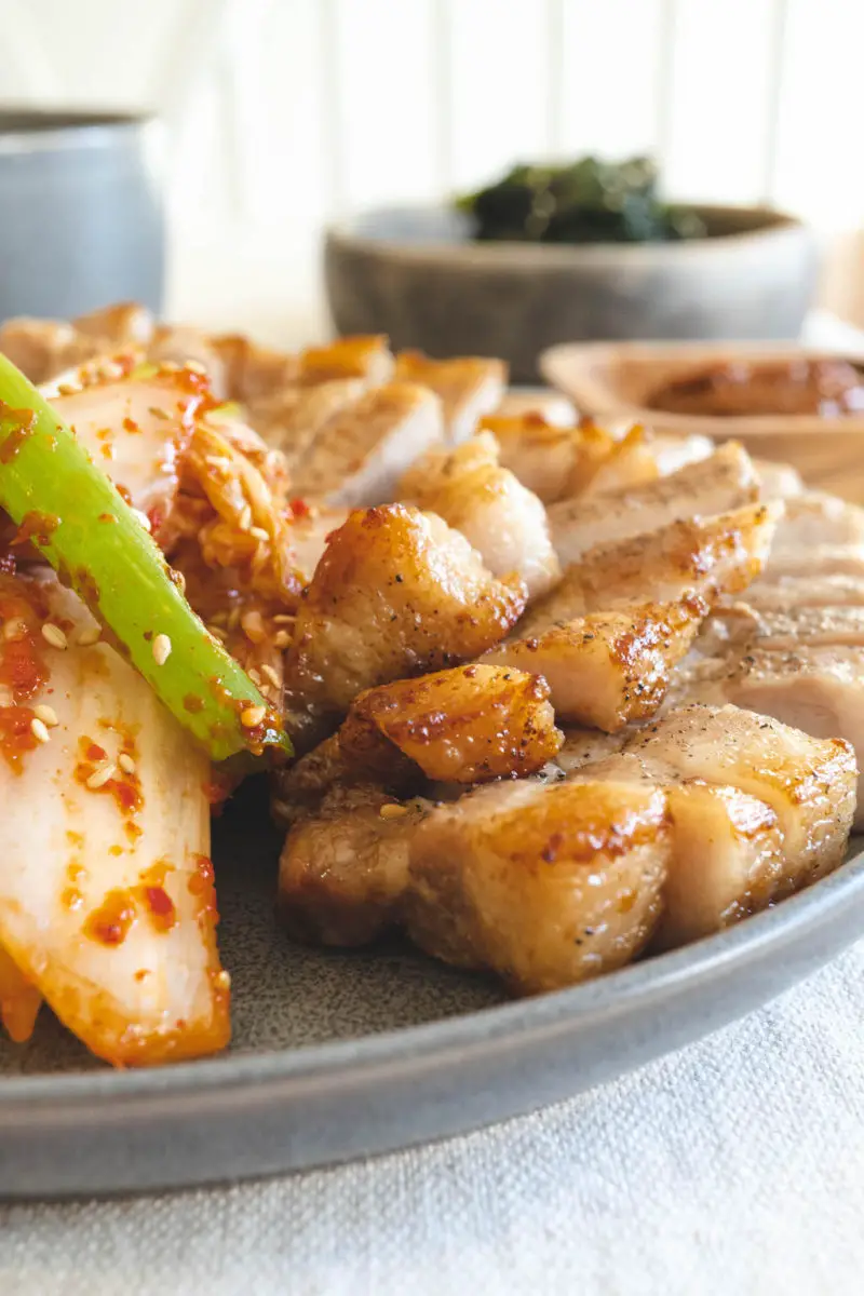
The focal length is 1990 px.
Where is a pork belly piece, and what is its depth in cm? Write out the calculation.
Location: (539, 880)
Endpoints: (404, 906), (669, 854)
Apparent size = sqrt((669 - 404)^2 + (906 - 854)^2) = 270 px
Physical size: about 3.1 cm
Depth = focal length * physical size / apparent size = 1990 * 3.1 / 270 = 22.8 cm
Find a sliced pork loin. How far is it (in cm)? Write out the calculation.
Location: (656, 503)
Endpoints: (552, 537), (754, 469)
Apparent size = sqrt((754 - 552)^2 + (537 - 469)^2) = 213 px
Physical size: about 3.2 cm
Depth = focal length * physical size / apparent size = 1990 * 3.2 / 213 = 29.9 cm
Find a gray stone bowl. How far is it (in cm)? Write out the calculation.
Location: (565, 284)
Endpoints: (328, 287), (813, 284)
Apparent size = sqrt((813 - 328)^2 + (287 - 284)^2) = 485 px
Physical size: about 12.8 cm
Depth = focal length * physical size / apparent size = 1990 * 12.8 / 485 = 52.5 cm
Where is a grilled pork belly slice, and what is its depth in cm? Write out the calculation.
Location: (631, 629)
Endpoints: (551, 683), (777, 507)
Apparent size = sqrt((777 - 551)^2 + (683 - 507)^2) = 286 px
Physical size: about 3.9 cm
Depth = focal length * physical size / apparent size = 1990 * 3.9 / 286 = 27.1 cm
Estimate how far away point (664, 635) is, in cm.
26.3
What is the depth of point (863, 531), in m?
0.306
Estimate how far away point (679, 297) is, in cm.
51.5
